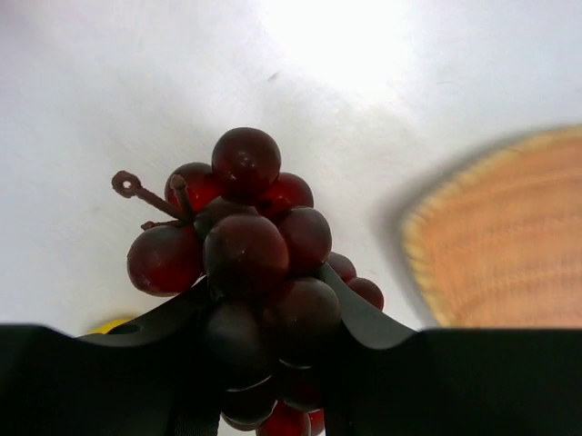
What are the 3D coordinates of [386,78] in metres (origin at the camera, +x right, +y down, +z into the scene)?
(0.066, -0.100, 0.245)

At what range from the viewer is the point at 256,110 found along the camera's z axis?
0.816ft

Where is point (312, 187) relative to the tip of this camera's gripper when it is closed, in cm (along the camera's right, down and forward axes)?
(2.2, -4.3, 11.5)

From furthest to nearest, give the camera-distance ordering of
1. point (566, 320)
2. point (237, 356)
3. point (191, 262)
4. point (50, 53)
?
1. point (566, 320)
2. point (50, 53)
3. point (191, 262)
4. point (237, 356)

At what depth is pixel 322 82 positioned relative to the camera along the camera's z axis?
24.5 cm

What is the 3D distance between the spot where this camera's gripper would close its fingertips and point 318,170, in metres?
0.13

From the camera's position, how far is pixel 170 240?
0.355ft

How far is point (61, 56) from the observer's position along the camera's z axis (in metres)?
0.24

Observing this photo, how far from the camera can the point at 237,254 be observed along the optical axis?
0.09m

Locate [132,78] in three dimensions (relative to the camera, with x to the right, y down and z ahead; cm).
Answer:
(-10.9, -9.9, 24.1)

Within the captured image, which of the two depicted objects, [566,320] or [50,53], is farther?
[566,320]

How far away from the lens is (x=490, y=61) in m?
0.24

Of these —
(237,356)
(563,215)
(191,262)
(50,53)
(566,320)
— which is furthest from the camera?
(566,320)

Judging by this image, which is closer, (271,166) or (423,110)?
(271,166)

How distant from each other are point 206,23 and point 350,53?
0.320 feet

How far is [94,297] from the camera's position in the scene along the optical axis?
28.4 centimetres

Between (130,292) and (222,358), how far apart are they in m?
0.23

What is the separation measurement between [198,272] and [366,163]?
18.0cm

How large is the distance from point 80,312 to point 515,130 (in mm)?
363

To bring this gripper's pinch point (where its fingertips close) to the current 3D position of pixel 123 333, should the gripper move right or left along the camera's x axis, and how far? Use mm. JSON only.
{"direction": "left", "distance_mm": 28}

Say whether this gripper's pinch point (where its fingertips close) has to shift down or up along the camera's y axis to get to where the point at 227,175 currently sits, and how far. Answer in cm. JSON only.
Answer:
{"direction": "up", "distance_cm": 3.3}

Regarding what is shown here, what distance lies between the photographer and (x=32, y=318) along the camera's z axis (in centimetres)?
28.8

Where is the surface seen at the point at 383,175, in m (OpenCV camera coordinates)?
(0.068, -0.035, 0.263)

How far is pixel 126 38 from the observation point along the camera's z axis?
23.5cm

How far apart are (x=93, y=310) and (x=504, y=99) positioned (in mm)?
352

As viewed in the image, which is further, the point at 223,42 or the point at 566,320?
the point at 566,320

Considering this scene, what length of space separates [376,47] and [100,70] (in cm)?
18.8
